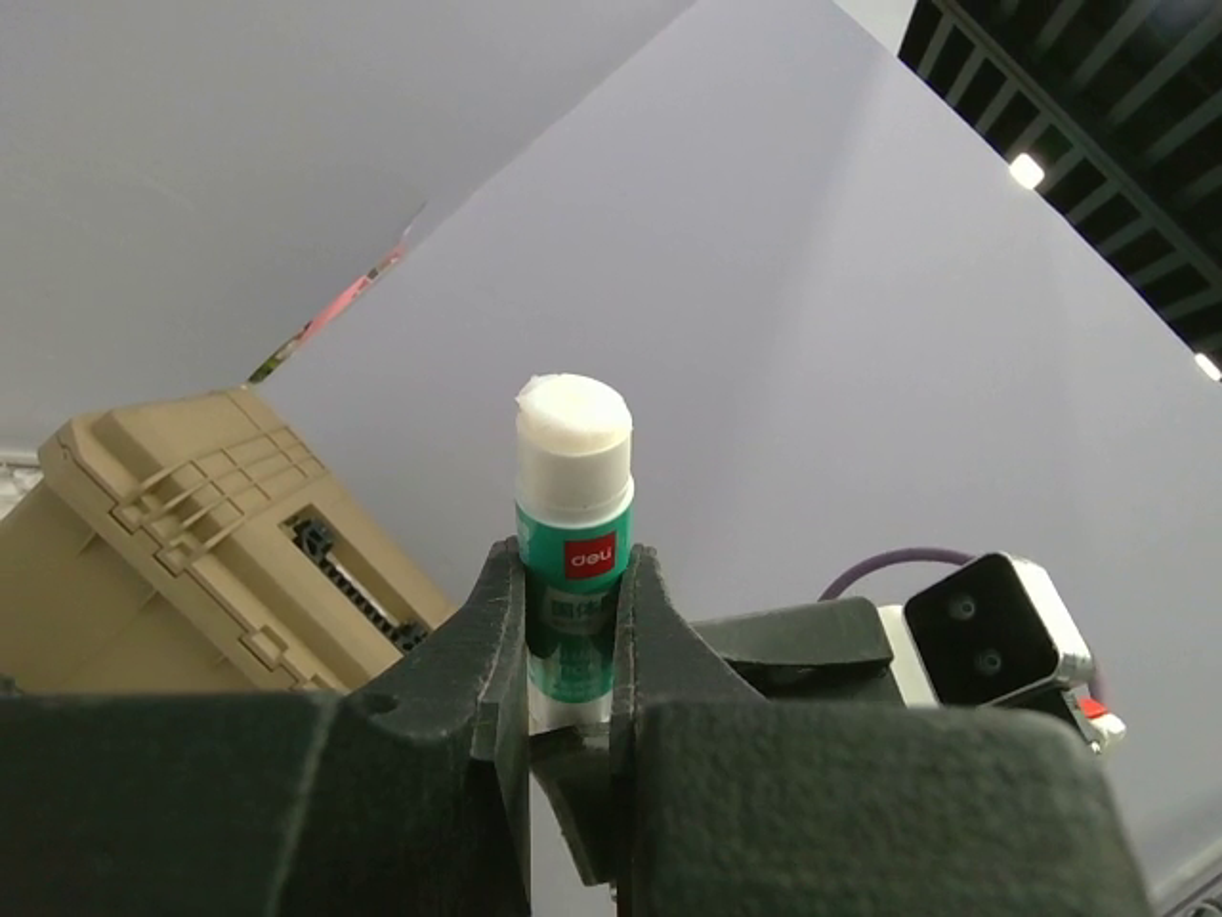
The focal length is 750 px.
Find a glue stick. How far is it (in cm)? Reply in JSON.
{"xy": [575, 421], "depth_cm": 11.0}
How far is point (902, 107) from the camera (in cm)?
78.6
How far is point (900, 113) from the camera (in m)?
0.786
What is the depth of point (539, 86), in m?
0.815
